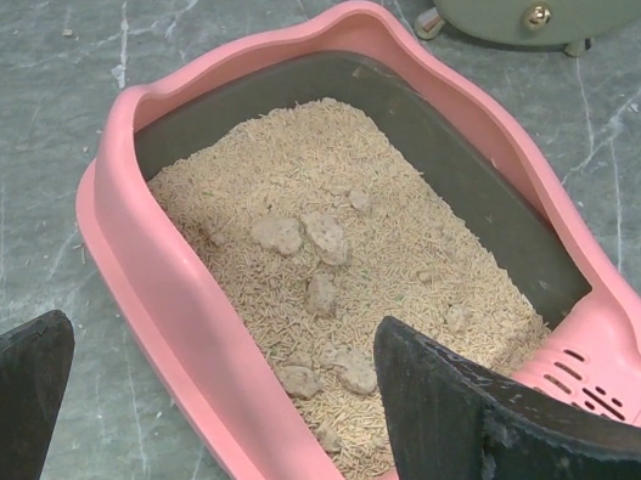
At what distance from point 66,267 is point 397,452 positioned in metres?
0.31

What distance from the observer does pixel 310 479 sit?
251 mm

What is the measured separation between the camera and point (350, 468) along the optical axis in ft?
1.09

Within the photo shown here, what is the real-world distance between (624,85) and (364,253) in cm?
34.9

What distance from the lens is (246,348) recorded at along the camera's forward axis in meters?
0.25

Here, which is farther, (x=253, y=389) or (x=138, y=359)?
(x=138, y=359)

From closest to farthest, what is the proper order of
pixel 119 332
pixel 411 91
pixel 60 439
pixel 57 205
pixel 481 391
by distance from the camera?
pixel 481 391, pixel 60 439, pixel 119 332, pixel 57 205, pixel 411 91

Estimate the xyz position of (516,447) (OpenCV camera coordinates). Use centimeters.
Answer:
(2.7, 2.9, 7.6)

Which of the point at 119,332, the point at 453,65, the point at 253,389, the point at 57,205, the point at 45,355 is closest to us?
the point at 45,355

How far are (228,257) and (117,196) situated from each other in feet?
0.37

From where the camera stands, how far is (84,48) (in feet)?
1.47

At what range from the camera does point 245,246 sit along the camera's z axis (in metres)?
0.38

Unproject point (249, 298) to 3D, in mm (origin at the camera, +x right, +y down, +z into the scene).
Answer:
(-49, 40, 356)

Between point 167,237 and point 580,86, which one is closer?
point 167,237

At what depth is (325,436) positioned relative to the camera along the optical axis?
33.1cm

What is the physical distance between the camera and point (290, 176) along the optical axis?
0.42 m

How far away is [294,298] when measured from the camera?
36.4 cm

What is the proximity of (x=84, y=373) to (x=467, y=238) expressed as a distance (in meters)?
0.30

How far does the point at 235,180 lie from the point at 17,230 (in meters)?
0.17

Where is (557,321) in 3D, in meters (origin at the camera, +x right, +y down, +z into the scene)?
(0.167, 0.059, 0.400)

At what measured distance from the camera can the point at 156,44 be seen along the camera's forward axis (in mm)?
468

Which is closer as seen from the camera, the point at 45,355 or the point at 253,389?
the point at 45,355

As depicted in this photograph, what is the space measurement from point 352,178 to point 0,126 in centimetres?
28.9
